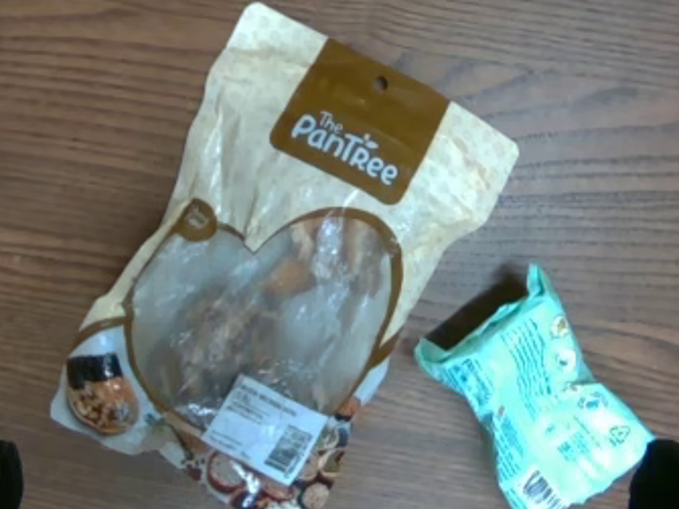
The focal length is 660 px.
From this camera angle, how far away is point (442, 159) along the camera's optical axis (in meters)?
0.317

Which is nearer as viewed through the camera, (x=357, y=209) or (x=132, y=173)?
(x=357, y=209)

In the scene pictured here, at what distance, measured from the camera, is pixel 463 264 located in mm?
340

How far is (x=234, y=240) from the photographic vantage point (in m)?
0.315

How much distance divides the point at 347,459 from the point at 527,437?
9.2cm

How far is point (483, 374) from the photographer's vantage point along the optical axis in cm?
30.1

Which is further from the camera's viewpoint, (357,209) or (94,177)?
(94,177)

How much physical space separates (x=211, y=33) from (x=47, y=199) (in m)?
0.122

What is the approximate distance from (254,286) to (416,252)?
0.268ft

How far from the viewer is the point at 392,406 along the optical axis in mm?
344

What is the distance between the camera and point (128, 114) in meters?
0.336

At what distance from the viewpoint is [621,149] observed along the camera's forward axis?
33.7cm

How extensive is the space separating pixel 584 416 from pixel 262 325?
158 millimetres

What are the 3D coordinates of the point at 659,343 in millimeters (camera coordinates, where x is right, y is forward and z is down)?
(163, 342, 45)

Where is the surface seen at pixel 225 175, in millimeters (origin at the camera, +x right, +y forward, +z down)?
(-55, 317, -38)

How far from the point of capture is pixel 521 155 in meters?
0.337

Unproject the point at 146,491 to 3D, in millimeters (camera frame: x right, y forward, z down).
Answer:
(-102, 347, 125)

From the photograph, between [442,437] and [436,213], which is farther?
[442,437]

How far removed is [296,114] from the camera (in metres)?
0.309

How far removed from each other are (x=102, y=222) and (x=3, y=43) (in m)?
0.107

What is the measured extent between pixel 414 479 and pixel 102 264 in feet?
0.646
